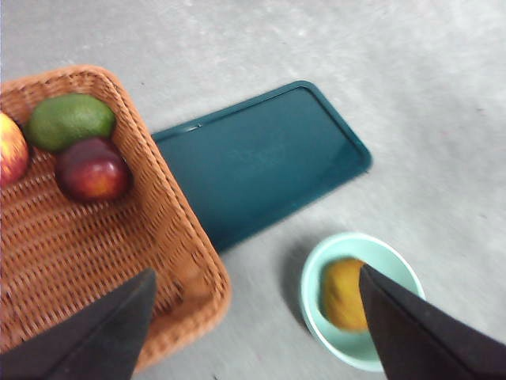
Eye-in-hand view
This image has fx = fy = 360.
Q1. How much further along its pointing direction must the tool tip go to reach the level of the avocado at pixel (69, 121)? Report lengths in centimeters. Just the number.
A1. 23

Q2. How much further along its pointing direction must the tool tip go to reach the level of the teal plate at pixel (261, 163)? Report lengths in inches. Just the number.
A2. 12

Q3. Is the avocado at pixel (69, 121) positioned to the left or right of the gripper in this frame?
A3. left

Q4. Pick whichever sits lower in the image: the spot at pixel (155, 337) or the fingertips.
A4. the spot at pixel (155, 337)

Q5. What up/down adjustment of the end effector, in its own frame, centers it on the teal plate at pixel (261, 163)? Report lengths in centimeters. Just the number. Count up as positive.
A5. -5

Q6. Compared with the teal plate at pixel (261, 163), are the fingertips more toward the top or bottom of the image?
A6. bottom

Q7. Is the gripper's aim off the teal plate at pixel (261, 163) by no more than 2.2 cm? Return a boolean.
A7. false

